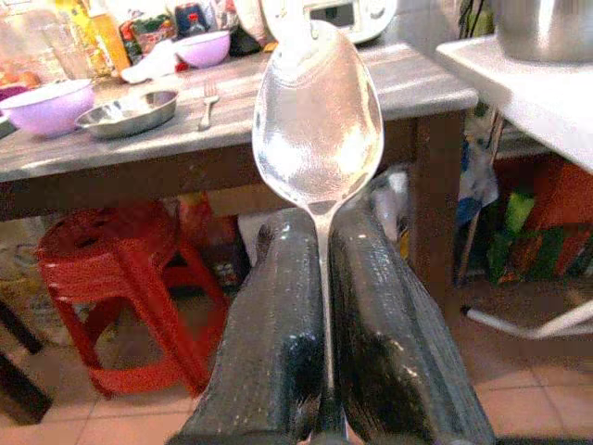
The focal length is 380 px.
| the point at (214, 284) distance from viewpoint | 1132mm |
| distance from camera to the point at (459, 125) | 497mm |
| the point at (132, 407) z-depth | 995mm |
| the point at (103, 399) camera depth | 1034mm |
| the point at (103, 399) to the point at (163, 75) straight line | 887mm |
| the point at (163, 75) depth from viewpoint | 946mm |
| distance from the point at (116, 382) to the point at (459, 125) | 989mm |
